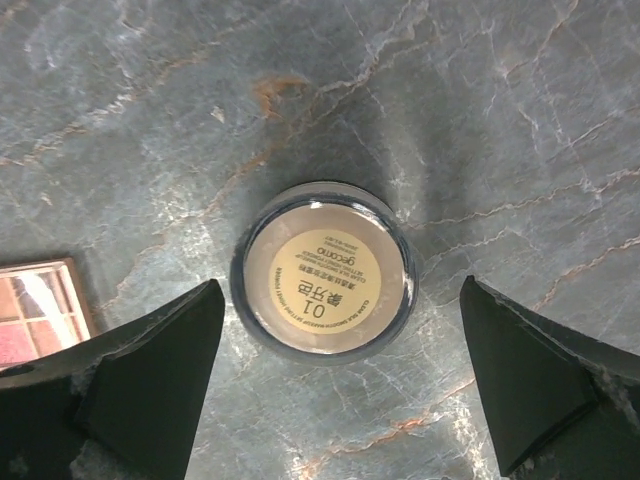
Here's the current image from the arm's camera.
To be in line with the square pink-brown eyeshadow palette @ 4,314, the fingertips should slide 0.130 metres to the left.
